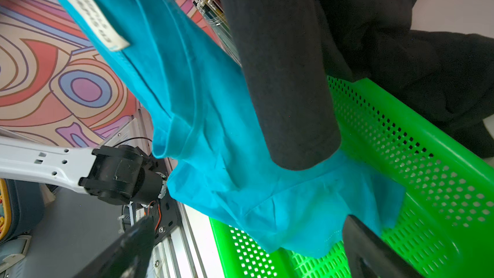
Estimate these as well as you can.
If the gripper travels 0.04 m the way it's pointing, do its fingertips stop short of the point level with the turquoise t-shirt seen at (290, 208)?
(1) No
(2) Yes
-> (2) Yes
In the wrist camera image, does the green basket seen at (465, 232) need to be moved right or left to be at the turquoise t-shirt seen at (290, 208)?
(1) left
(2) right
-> (1) left
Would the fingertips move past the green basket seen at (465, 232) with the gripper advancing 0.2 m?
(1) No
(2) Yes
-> (2) Yes
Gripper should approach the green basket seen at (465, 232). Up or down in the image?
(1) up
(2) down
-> (2) down
